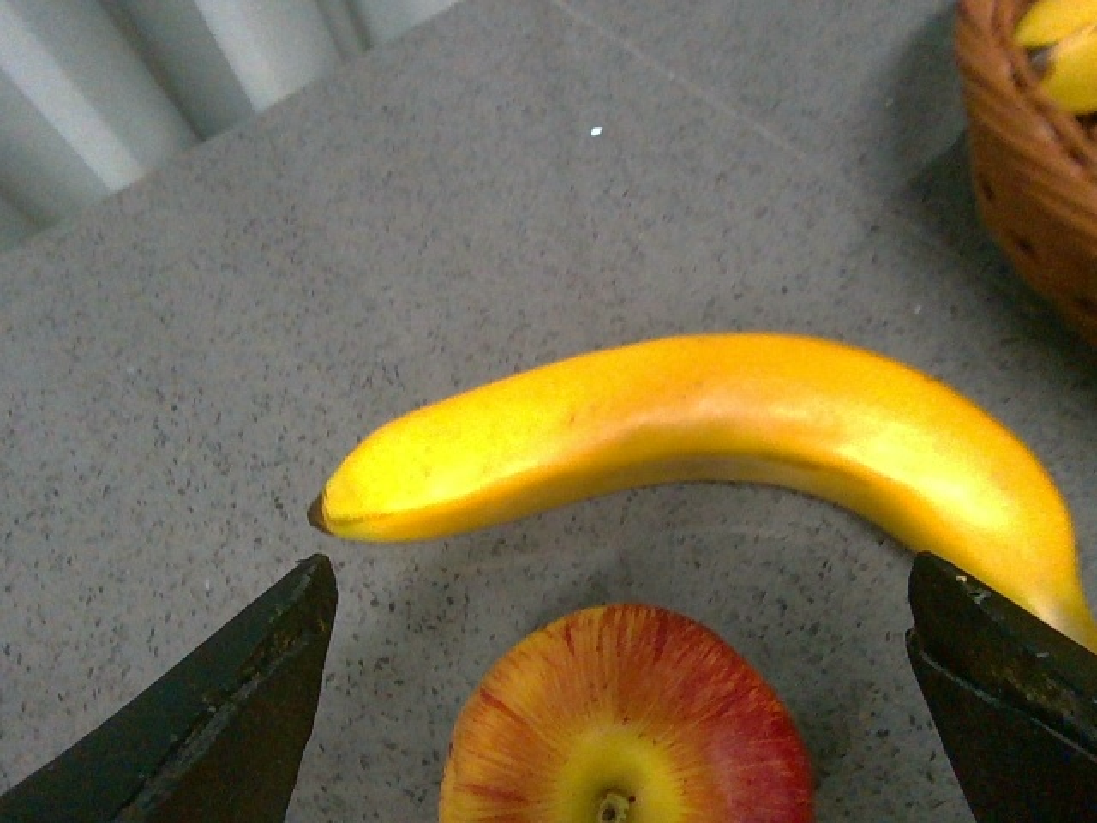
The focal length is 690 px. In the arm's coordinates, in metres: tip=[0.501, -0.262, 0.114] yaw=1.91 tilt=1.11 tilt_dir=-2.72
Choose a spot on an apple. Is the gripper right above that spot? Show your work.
Apple: pixel (626, 722)
Going straight down, the gripper lands at: (615, 611)
Offset right in the picture ≈ 0.001 m
Offset up in the picture ≈ -0.018 m
Picture right, in the arm's axes = (cos(yaw), sin(yaw)) = (cos(1.91), sin(1.91)) = (-0.333, 0.943)
Picture up, in the arm's axes = (-sin(yaw), cos(yaw)) = (-0.943, -0.333)
Move = offset right × picture right + offset up × picture up = 0.001 × (-0.333, 0.943) + (-0.018) × (-0.943, -0.333) = (0.017, 0.007) m
Target = tip + move = (0.501, -0.262) + (0.017, 0.007) = (0.518, -0.255) m
Length of the move = √(0.017² + 0.007²) = 0.018 m
Lined up (within 0.02 m)? 0.018 < 0.02, so yes
